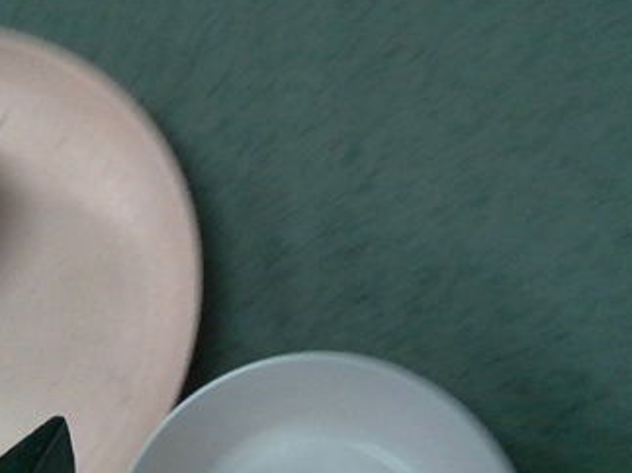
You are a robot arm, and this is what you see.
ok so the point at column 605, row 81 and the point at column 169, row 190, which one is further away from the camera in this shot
Probably the point at column 605, row 81.
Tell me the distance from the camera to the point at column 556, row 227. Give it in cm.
Looks like 30 centimeters.
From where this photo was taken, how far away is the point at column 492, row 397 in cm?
Depth: 28 centimeters.
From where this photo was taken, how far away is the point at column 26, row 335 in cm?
29 centimeters from the camera.
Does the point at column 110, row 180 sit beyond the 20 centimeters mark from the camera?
Yep
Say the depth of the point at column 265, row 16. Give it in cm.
Approximately 35 centimeters.
